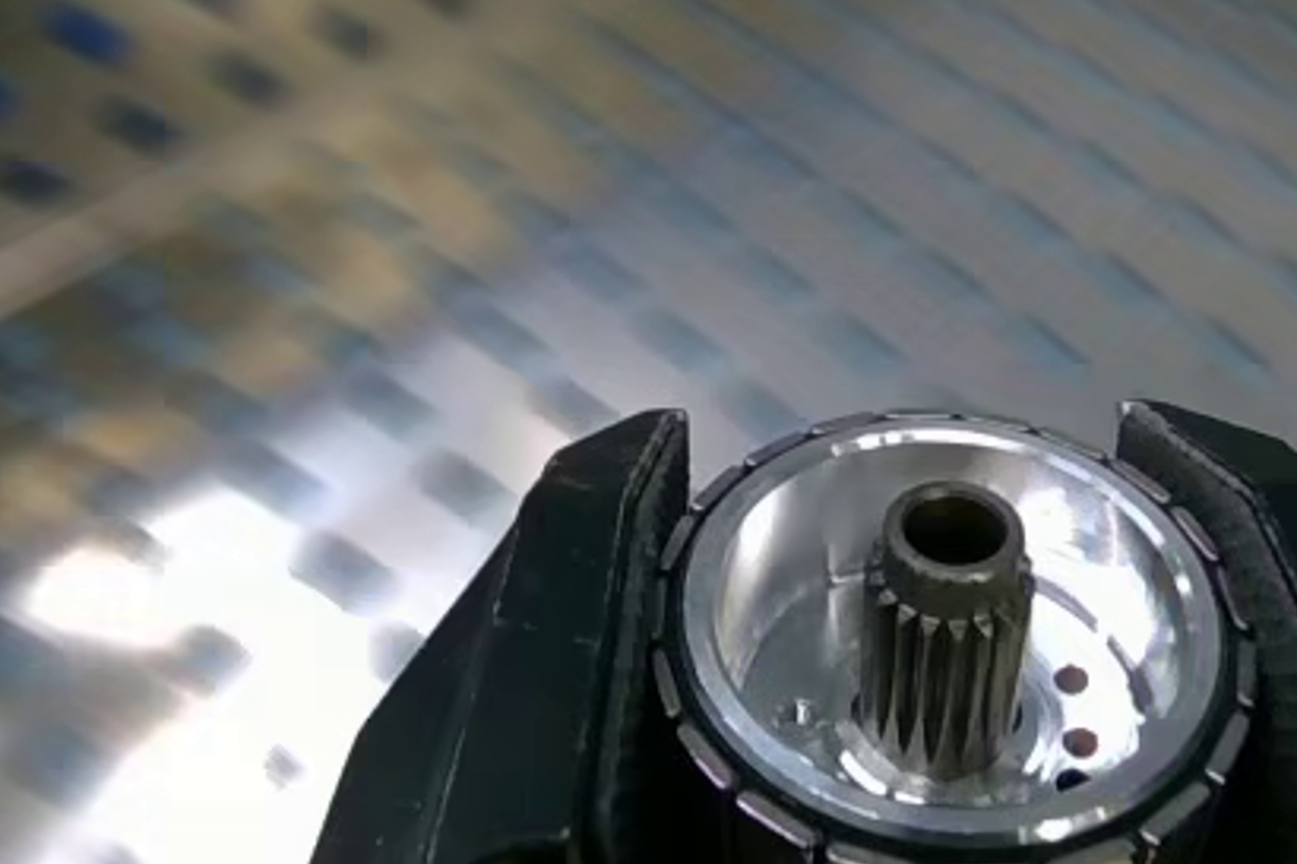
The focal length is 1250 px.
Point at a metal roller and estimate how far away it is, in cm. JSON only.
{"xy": [950, 663], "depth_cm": 7.1}
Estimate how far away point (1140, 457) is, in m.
0.090
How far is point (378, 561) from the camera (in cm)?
13.4
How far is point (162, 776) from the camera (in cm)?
11.8
